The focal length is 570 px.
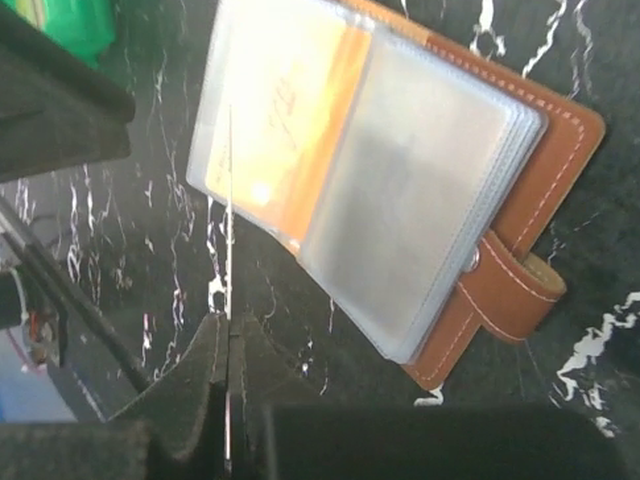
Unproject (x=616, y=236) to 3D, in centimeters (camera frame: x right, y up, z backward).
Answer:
(7.5, 0.1, -15.8)

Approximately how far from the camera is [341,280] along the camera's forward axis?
0.699 feet

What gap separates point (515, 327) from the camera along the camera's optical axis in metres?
0.17

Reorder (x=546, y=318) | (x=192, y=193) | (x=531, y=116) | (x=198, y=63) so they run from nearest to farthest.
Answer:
(x=531, y=116), (x=546, y=318), (x=198, y=63), (x=192, y=193)

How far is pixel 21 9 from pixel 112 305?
0.769 feet

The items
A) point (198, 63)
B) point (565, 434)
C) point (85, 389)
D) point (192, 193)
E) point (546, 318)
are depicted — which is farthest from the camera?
point (85, 389)

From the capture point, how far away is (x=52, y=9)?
303mm

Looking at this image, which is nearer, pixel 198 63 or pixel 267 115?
pixel 267 115

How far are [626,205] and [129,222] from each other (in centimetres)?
29.5

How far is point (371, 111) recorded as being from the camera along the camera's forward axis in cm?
19.1

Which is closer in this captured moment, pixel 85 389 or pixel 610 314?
pixel 610 314

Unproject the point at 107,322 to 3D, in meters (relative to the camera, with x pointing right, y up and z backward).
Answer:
(-0.167, -0.065, -0.430)

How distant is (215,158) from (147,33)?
116mm

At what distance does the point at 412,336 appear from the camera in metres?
0.19

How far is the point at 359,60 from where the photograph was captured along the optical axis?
7.56 inches

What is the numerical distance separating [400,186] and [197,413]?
12.1 cm

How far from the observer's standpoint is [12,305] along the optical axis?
55.7 cm

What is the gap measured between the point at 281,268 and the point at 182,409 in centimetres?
18.0

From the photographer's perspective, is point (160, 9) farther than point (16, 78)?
Yes

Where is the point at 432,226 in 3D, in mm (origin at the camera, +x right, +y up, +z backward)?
(33, 4, -178)

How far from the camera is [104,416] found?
1.578 ft

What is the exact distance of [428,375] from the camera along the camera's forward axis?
0.20 meters

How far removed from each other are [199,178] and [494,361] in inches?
6.11
